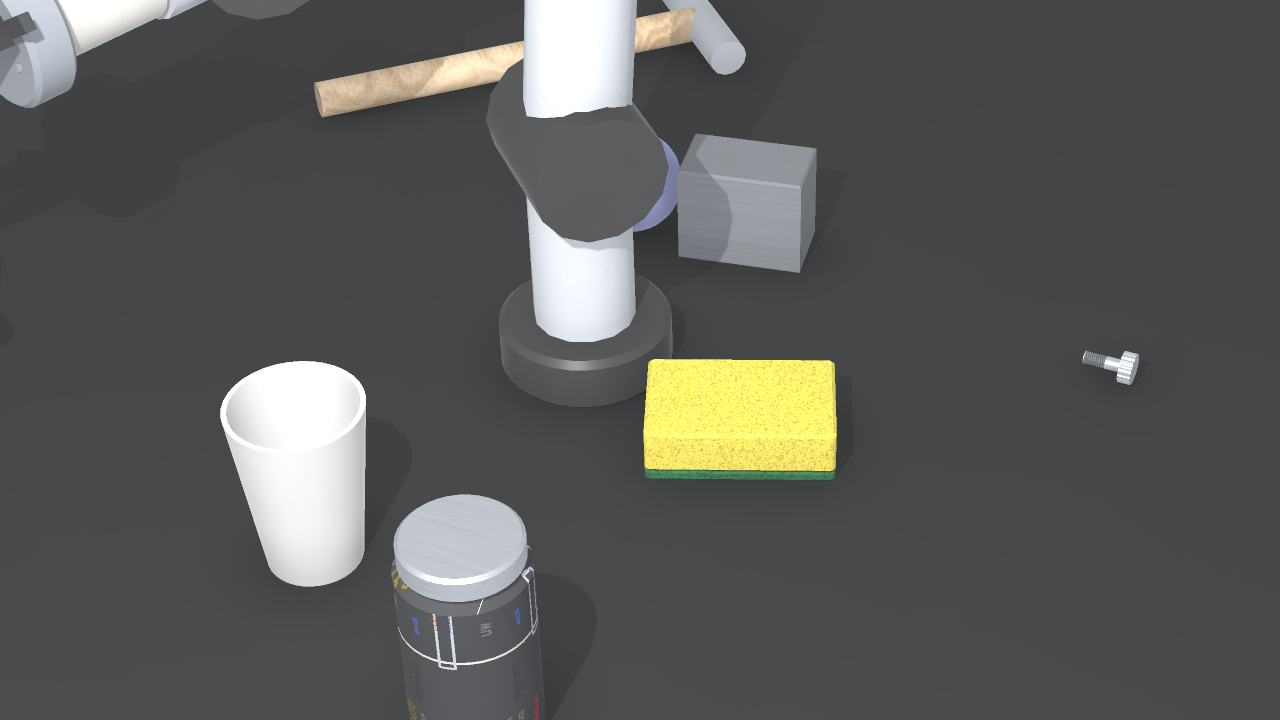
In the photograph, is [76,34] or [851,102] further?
[851,102]

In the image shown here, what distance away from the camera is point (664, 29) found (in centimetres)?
170.5

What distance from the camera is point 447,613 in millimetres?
1107

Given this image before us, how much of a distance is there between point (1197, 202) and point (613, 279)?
42.6 centimetres

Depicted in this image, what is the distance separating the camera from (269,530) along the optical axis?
1.259 metres

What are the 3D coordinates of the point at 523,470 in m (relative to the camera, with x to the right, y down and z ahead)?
(-0.067, 0.064, 1.355)

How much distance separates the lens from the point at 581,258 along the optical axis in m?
1.353

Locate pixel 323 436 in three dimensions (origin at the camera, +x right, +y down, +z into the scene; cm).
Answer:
(-17.4, 4.2, 129.0)

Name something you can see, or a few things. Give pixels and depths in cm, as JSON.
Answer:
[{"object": "hammer", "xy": [496, 59], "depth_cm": 167.4}, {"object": "sponge", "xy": [740, 419], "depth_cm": 133.3}]

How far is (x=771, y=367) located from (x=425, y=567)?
0.332 meters

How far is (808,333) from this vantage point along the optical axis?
1.449 meters

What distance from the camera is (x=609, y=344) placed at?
54.66 inches

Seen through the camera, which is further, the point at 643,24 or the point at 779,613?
the point at 643,24

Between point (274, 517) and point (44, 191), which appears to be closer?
point (274, 517)

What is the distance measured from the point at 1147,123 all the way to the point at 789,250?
1.004ft

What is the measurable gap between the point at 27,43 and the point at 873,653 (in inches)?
21.05

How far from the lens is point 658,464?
4.389 feet

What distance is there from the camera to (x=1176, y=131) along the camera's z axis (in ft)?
5.303
